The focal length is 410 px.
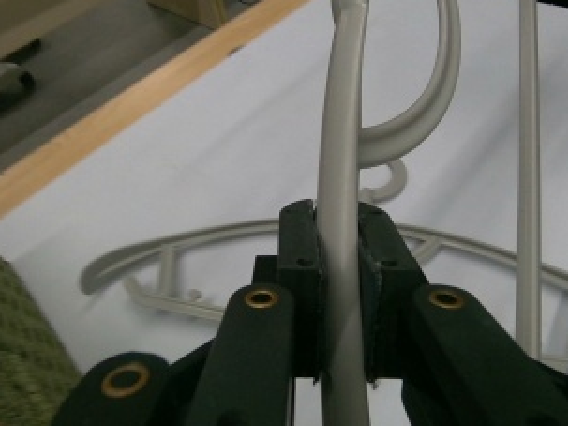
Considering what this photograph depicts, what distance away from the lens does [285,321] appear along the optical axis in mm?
68

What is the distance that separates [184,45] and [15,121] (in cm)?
69.9

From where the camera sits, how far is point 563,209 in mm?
309

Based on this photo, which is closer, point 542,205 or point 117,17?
point 542,205

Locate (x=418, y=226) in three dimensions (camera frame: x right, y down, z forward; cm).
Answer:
(10.4, 1.0, 31.2)

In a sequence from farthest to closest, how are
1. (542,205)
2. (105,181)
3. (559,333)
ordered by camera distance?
(105,181)
(542,205)
(559,333)

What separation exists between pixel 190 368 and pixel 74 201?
1.250 feet

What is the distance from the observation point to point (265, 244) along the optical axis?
0.334 m

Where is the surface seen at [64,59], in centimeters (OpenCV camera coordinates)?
(-93.5, -65.6, 173.6)

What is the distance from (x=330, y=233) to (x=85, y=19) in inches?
88.70

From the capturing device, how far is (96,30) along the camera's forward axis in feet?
6.028

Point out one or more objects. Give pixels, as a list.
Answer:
- grey plastic hanger [342,128]

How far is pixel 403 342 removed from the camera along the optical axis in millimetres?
78

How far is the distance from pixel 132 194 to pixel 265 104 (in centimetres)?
16.7

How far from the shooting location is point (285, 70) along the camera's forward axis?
0.469 meters

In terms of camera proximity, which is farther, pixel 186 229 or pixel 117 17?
pixel 117 17

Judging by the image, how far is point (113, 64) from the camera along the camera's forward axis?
5.409 ft

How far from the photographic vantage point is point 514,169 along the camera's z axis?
1.111 ft
